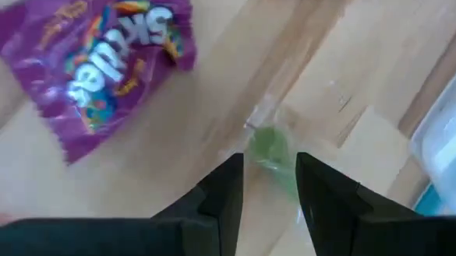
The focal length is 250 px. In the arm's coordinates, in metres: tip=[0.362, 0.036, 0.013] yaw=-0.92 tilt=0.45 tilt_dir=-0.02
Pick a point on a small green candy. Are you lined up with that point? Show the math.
Small green candy: pixel (272, 152)
Spot straight below the gripper: (259, 158)
Offset right in the picture ≈ 0.007 m
Offset up in the picture ≈ 0.002 m
Picture right, in the arm's axes = (cos(yaw), sin(yaw)) = (cos(-0.92), sin(-0.92)) = (0.606, -0.796)
Picture up, in the arm's axes = (-sin(yaw), cos(yaw)) = (0.796, 0.606)
Move = offset right × picture right + offset up × picture up = 0.007 × (0.606, -0.796) + 0.002 × (0.796, 0.606) = (0.006, -0.004) m
New position = tip + move = (0.362, 0.036) + (0.006, -0.004) = (0.368, 0.032) m
Length of the move = √(0.006² + (-0.004)²) = 0.007 m
Lined up (within 0.02 m)? 0.007 < 0.02, so yes
